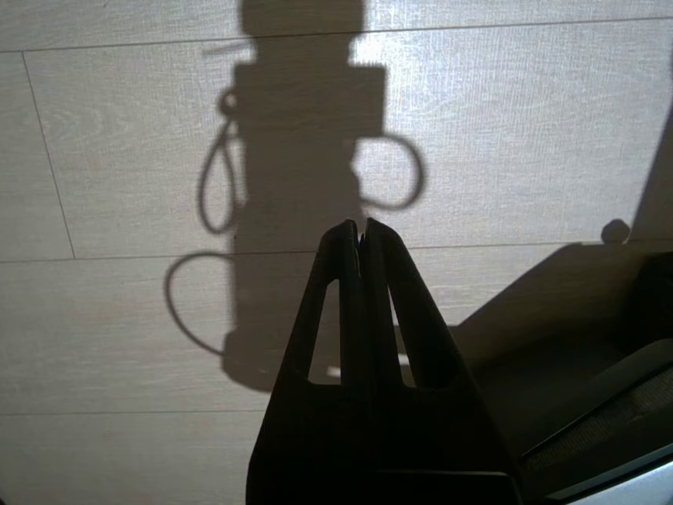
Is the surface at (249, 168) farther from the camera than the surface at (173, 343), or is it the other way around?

The surface at (173, 343).

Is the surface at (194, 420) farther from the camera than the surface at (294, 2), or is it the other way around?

The surface at (194, 420).

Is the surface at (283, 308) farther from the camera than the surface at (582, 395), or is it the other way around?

The surface at (283, 308).

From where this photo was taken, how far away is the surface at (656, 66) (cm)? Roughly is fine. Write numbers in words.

Forty-three centimetres.

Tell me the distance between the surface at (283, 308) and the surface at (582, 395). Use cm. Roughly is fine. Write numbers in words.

Twenty-eight centimetres.

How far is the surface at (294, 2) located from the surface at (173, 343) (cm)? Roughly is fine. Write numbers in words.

Thirty-five centimetres.

